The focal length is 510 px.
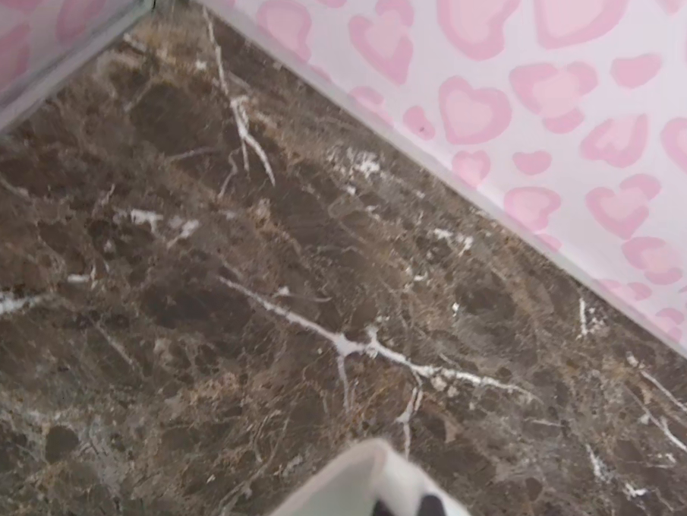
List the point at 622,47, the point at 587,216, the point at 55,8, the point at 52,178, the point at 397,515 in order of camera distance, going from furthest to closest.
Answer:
the point at 587,216 → the point at 55,8 → the point at 622,47 → the point at 52,178 → the point at 397,515

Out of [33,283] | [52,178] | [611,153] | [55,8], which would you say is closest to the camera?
[33,283]

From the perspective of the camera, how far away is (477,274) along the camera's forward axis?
466 millimetres

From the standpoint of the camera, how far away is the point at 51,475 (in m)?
0.292

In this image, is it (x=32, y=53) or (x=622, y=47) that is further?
(x=32, y=53)

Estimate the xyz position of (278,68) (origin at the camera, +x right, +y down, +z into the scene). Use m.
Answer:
(-0.056, -0.162, 0.469)

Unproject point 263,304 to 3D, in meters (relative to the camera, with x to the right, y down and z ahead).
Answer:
(-0.054, 0.030, 0.374)

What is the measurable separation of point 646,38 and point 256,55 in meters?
0.328

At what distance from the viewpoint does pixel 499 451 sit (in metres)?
0.402

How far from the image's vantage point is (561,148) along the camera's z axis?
1.515 ft

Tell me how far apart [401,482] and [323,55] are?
18.15 inches

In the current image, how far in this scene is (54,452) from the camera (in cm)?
29.6

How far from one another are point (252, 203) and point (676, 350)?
496 mm

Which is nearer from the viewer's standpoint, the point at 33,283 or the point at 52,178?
the point at 33,283

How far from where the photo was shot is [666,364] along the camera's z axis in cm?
52.7

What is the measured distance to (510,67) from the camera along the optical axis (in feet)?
1.400

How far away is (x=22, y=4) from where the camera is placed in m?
0.373

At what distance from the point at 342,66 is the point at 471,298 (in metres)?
0.244

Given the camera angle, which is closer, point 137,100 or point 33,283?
point 33,283

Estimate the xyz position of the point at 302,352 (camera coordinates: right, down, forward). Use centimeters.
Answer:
(-2.6, 6.2, 37.1)

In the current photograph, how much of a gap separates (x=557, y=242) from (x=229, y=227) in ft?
1.172

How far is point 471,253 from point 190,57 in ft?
0.957

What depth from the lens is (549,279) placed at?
50.5cm
